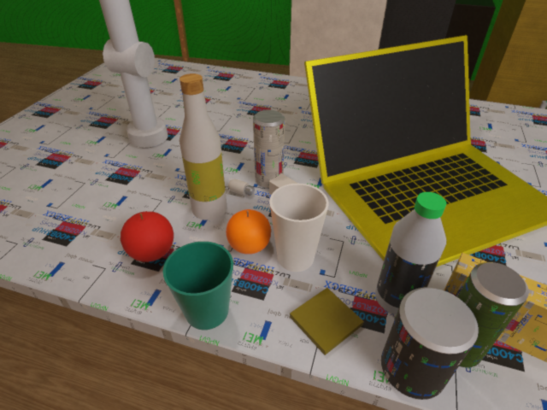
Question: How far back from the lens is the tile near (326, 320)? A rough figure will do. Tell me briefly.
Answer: 49 cm or so.

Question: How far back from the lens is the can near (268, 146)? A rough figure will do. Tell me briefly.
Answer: 64 cm or so.

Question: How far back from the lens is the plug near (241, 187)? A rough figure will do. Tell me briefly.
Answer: 67 cm or so.

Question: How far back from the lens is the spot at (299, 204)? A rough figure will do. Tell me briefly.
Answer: 55 cm or so.

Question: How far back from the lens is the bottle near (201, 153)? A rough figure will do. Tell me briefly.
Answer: 55 cm or so.

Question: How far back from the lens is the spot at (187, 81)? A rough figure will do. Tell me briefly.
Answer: 50 cm or so.

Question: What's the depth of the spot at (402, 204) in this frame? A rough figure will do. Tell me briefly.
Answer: Depth: 65 cm.

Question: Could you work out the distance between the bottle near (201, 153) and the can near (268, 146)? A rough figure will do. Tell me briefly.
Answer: roughly 13 cm

